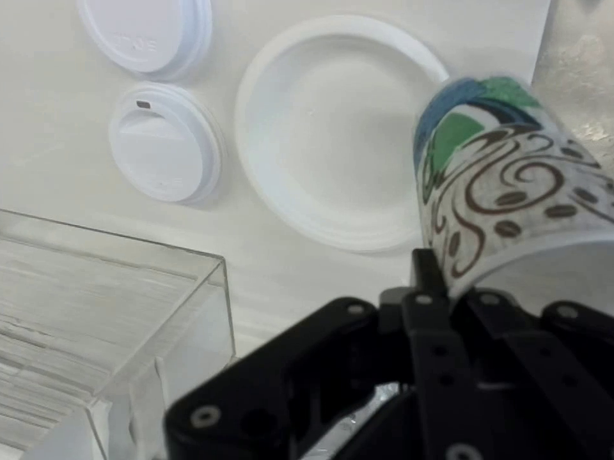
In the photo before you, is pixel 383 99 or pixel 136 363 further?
pixel 136 363

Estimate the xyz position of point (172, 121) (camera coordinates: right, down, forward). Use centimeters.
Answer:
(-8.9, -7.3, 32.1)

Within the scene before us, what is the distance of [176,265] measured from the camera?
39.6 cm

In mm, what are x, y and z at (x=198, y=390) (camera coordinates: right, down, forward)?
(-21, 32, 94)

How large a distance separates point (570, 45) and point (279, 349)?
0.391 metres

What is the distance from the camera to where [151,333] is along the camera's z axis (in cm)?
34.0

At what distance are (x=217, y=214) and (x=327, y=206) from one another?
0.092m

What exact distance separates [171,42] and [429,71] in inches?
6.15

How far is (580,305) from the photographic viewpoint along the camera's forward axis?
0.117 meters

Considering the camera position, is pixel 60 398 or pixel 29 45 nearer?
pixel 60 398

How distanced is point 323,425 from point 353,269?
24.4 centimetres

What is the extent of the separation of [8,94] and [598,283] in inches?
16.42

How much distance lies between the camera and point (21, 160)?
1.350 feet

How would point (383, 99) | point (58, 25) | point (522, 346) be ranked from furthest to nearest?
point (58, 25)
point (383, 99)
point (522, 346)

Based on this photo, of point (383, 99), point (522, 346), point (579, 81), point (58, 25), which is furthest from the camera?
point (579, 81)

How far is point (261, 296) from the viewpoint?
0.398 m

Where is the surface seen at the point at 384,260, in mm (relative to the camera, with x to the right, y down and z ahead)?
(57, 23, 338)

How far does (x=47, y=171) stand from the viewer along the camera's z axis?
1.338ft

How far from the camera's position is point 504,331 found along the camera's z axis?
0.106m

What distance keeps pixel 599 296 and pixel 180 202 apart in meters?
0.286

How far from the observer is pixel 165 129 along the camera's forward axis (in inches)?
12.84

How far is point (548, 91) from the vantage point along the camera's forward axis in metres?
0.394
